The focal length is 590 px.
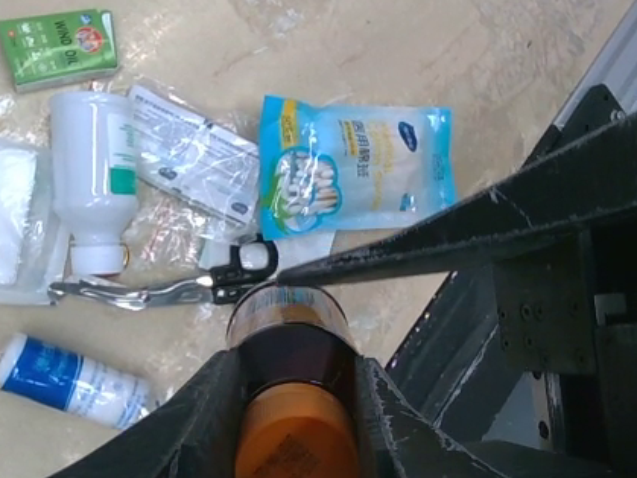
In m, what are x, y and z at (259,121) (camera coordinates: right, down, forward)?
(-0.040, -0.081, 0.411)

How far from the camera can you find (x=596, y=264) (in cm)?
16.6

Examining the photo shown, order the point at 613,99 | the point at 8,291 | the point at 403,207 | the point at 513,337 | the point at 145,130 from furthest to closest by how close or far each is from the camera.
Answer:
the point at 613,99, the point at 403,207, the point at 145,130, the point at 8,291, the point at 513,337

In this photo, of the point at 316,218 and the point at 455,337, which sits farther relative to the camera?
the point at 455,337

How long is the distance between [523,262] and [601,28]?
1.570 ft

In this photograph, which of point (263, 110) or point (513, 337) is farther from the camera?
point (263, 110)

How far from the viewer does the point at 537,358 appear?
187mm

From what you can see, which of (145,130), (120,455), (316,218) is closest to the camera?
(120,455)

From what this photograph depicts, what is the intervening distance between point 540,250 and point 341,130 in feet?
0.837

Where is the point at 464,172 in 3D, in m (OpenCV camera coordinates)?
(0.121, -0.054, 0.490)

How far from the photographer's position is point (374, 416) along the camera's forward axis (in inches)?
3.87

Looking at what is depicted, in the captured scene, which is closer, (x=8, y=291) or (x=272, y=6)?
(x=8, y=291)

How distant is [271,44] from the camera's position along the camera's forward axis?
417 mm

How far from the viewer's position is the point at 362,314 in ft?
1.456

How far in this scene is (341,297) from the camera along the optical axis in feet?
1.430

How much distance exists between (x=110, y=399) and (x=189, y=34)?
0.234 meters

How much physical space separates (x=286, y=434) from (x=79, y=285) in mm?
268

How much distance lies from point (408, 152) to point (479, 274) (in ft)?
0.399

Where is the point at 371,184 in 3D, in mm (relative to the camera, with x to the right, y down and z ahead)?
(39, -39, 433)

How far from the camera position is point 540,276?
18.4cm

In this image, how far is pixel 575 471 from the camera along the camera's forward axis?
14.3cm

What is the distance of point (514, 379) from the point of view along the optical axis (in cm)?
49.9

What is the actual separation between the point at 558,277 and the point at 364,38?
321mm
